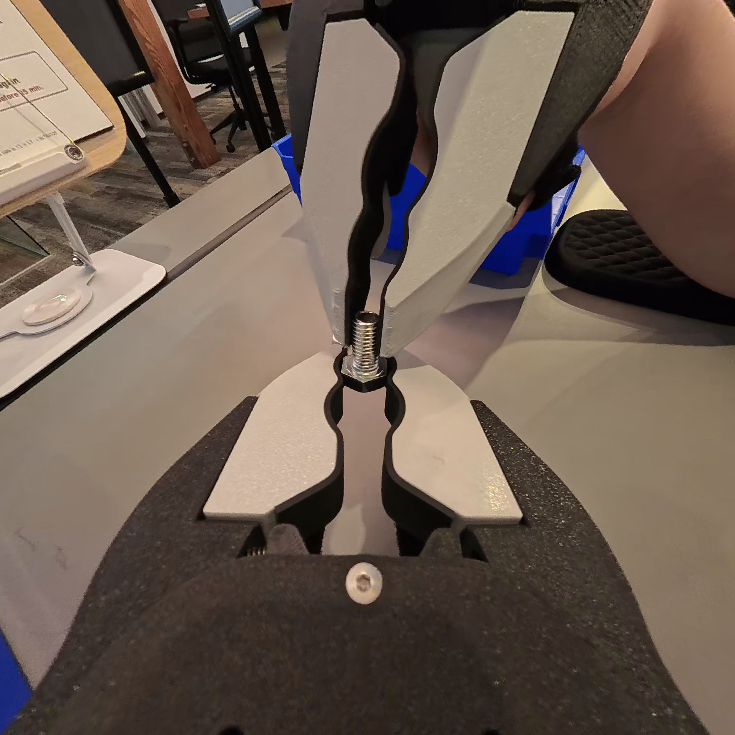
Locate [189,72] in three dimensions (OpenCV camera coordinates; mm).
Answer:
(-1425, -2362, 2466)

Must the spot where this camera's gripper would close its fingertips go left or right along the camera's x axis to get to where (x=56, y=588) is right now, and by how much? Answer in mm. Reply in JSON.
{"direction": "left", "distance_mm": 194}

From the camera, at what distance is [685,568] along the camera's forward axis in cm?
16.2

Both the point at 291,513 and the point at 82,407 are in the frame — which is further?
the point at 82,407

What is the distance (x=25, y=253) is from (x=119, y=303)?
2.83 m

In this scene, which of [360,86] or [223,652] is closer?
[223,652]

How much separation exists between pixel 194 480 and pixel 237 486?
1.0cm

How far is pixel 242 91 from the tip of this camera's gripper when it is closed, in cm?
211.3

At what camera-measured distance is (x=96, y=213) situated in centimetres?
237.8

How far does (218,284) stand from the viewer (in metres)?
0.37

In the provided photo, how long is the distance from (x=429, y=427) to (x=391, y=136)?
0.09m

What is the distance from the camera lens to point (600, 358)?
0.802ft

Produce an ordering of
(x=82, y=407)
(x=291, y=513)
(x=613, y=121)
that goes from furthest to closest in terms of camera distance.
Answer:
(x=82, y=407) > (x=613, y=121) > (x=291, y=513)

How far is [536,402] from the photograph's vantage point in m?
0.23

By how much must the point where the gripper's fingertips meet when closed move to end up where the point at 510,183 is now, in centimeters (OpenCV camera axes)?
(3.7, -3.8, -6.7)

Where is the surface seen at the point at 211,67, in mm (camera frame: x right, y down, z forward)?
(-1210, -2318, 2386)

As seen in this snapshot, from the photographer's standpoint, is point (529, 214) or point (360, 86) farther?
point (529, 214)

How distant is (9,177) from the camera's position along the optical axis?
243mm

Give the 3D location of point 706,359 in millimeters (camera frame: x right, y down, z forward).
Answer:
(256, -6, 233)

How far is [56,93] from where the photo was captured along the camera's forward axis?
0.27m

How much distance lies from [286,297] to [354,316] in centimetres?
25.7

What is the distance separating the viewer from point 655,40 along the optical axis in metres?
0.14

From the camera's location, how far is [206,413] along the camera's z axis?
259 mm

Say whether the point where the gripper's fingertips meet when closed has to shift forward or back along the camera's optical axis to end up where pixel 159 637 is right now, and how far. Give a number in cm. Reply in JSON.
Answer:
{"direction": "back", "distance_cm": 10.1}

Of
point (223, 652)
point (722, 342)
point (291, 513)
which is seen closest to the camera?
point (223, 652)

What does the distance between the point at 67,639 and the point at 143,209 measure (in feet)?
9.96

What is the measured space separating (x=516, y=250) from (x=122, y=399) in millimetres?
387
